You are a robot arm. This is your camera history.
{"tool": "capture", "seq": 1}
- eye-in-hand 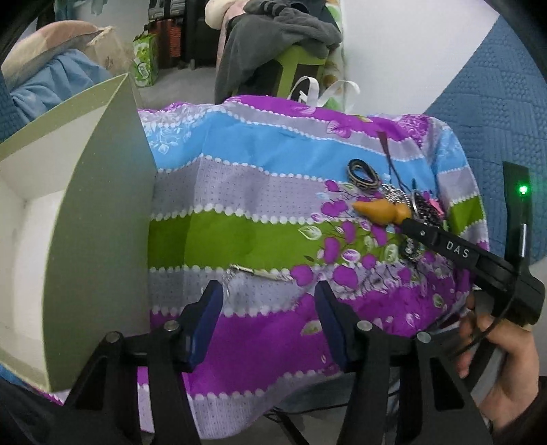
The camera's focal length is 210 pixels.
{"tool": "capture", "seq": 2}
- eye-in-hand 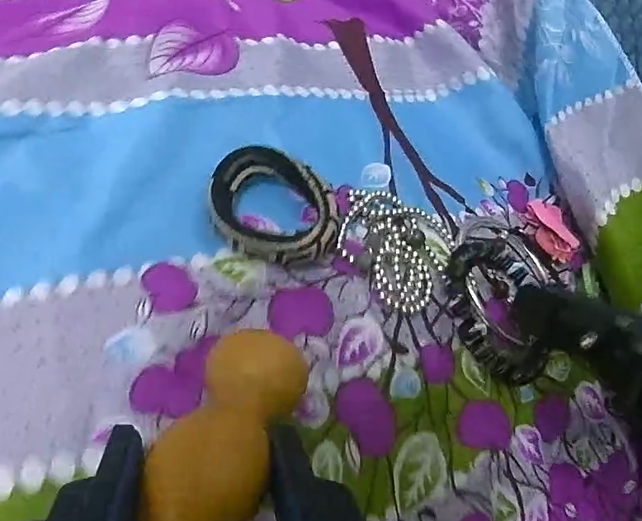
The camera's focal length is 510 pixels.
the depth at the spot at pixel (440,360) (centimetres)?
18.7 cm

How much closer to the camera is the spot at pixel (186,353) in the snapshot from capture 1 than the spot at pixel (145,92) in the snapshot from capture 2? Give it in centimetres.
12.7 cm

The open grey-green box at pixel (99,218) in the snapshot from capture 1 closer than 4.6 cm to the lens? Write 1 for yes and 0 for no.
0

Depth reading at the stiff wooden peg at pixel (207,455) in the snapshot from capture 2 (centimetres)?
9.9 cm

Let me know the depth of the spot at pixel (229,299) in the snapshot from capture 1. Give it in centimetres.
14.6 cm

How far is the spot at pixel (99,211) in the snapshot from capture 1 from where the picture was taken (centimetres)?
7.7 cm

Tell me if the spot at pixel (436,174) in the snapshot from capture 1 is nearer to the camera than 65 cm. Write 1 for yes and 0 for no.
1

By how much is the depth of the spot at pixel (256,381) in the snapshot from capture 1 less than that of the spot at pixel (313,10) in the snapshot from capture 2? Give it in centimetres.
14.6 cm

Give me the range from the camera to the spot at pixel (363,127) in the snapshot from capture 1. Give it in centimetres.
30.4 cm

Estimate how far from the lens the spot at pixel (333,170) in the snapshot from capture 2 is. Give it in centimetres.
21.4 cm

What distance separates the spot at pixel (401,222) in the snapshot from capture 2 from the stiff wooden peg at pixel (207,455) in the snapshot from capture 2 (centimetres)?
14.0 cm

